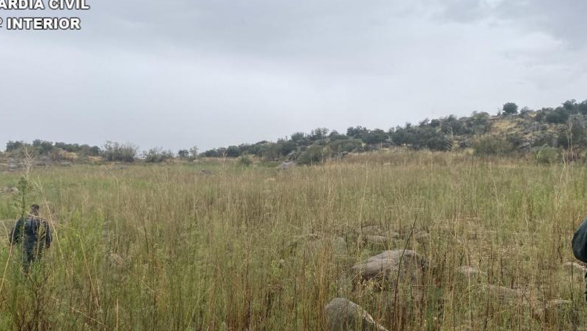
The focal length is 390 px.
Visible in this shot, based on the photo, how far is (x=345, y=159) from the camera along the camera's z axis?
22.4m

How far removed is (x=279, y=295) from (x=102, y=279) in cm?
156

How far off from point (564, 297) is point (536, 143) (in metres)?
25.8

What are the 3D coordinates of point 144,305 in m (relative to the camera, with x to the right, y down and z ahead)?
(-1.15, 1.08, 3.07)

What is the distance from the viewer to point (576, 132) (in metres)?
23.2

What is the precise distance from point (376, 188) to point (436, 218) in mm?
4378

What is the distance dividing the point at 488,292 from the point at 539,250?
6.65 ft

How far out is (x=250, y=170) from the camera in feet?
62.1

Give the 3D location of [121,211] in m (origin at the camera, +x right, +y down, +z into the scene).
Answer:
(-3.43, 0.93, 7.96)

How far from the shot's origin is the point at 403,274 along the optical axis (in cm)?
406

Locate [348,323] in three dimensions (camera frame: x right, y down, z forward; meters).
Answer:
(0.42, 1.20, 2.94)

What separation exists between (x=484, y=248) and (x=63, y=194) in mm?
11118

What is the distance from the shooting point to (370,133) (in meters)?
41.4

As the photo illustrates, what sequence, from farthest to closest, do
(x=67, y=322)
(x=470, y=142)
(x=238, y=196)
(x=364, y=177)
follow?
(x=470, y=142) > (x=364, y=177) > (x=238, y=196) > (x=67, y=322)

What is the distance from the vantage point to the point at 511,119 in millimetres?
42292

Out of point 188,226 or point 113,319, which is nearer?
point 113,319

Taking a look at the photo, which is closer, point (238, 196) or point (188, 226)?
point (188, 226)

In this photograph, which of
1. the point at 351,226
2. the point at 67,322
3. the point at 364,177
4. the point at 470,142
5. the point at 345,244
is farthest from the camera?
the point at 470,142

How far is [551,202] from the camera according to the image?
632cm

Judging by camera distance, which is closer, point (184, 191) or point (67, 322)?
point (67, 322)

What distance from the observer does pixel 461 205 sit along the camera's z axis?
20.1ft

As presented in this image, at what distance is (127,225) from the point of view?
670 centimetres

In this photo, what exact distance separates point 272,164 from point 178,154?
15.2 metres
